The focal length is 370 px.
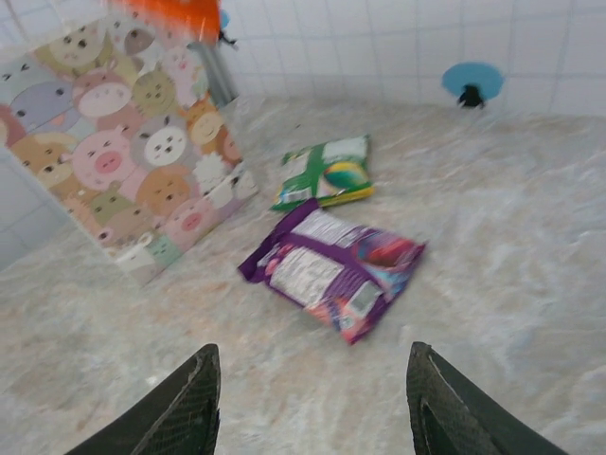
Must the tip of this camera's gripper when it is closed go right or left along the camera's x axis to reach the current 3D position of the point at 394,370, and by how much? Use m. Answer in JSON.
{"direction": "right", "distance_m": 0.069}

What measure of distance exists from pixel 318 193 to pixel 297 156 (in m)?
0.105

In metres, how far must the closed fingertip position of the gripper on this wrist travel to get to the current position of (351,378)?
0.231

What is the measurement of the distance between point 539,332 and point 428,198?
0.190 metres

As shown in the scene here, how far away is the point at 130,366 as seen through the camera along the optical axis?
38.0cm

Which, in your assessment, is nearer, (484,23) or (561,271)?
(561,271)

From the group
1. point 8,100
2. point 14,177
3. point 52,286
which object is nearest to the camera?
point 8,100

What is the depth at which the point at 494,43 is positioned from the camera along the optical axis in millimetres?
497

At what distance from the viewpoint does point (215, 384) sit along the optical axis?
3.67 inches

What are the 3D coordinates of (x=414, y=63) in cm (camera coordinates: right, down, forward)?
(17.1, -26.2, 58.5)

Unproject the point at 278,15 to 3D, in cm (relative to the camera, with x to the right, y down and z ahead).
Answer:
(-5.1, -39.1, 67.7)

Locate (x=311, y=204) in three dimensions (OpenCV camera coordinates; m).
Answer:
(0.005, -0.028, 0.444)

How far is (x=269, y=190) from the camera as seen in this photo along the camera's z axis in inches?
21.35

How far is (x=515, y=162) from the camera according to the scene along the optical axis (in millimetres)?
436

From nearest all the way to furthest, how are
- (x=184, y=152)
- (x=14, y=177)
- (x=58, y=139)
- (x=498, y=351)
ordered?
(x=498, y=351) < (x=58, y=139) < (x=184, y=152) < (x=14, y=177)

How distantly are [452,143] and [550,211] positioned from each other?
0.169m

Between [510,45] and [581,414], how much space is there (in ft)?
1.470

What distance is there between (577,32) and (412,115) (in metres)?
0.220

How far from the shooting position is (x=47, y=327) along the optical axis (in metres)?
0.461

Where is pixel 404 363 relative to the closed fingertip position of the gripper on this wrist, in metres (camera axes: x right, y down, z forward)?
(0.078, 0.076, 0.207)

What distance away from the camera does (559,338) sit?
0.921ft

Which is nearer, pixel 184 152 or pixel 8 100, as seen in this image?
pixel 8 100

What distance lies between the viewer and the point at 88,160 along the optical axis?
0.367 m

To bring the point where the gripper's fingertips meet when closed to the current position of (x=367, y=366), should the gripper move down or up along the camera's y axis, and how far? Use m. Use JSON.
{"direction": "down", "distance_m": 0.081}

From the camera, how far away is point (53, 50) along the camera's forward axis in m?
0.317

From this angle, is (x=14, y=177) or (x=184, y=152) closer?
(x=184, y=152)

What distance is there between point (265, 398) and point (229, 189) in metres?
0.279
